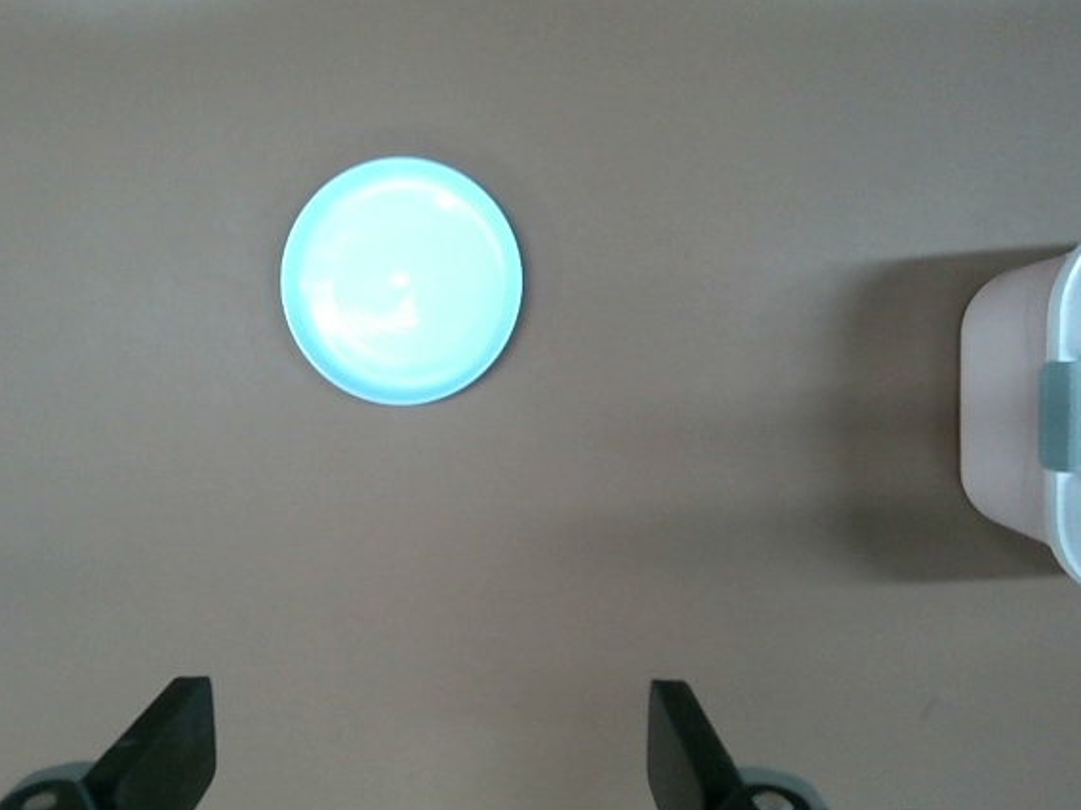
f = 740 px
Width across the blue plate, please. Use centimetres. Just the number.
18.7
